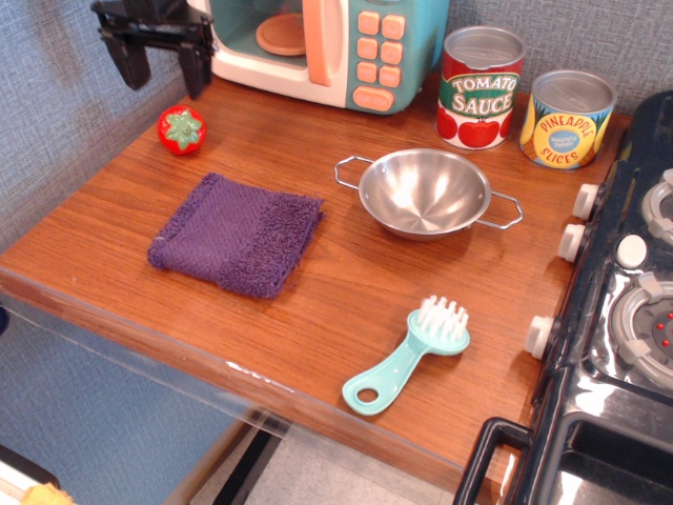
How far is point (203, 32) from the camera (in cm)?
47.5
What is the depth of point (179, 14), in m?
0.48
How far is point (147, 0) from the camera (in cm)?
46.1
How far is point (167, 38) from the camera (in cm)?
49.0
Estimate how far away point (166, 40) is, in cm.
49.0
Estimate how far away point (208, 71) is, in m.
0.52
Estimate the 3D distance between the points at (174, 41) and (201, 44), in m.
0.02
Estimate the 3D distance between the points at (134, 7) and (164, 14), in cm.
2.2
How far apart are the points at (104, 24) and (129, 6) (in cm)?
4.4
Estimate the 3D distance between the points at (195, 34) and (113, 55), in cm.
7.7
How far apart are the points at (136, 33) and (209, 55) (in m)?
0.07
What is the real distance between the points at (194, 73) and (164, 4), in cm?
5.2
